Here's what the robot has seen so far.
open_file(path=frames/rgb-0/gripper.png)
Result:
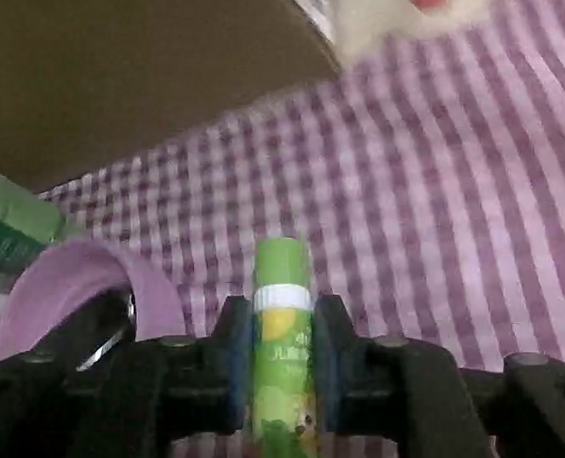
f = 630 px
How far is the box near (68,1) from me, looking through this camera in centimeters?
18.7
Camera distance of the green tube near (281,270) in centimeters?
13.4
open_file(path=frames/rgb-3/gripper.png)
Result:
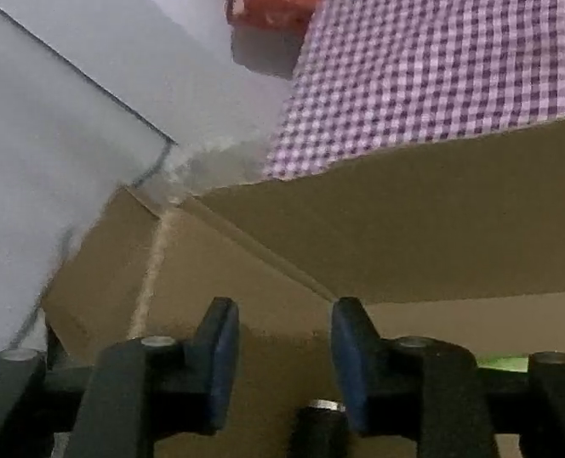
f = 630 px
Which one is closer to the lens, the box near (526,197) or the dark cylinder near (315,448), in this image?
box
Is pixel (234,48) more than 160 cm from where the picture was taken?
No
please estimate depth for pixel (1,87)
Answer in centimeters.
109.2
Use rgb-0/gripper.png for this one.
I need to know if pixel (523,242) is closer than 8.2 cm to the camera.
No
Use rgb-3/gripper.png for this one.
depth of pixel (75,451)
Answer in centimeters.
6.7
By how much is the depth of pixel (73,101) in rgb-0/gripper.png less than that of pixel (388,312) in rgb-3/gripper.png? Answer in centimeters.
8.8
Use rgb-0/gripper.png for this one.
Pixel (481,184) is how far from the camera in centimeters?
18.2
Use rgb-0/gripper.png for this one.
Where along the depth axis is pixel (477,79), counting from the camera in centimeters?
19.5
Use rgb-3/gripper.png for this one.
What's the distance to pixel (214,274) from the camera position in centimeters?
27.6
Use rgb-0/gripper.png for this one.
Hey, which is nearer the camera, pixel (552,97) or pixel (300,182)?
pixel (552,97)
